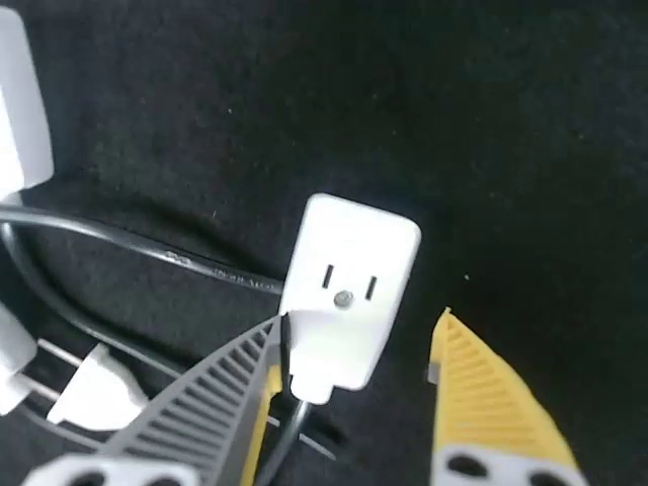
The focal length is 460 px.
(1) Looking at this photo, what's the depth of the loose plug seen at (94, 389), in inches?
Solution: 6.1
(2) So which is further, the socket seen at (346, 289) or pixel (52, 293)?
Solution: pixel (52, 293)
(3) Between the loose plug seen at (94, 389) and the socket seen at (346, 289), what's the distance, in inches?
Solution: 3.8
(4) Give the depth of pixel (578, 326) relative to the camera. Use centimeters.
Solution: 14.3
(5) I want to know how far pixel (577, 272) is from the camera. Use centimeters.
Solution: 13.9
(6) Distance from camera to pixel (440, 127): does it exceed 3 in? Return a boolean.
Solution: True
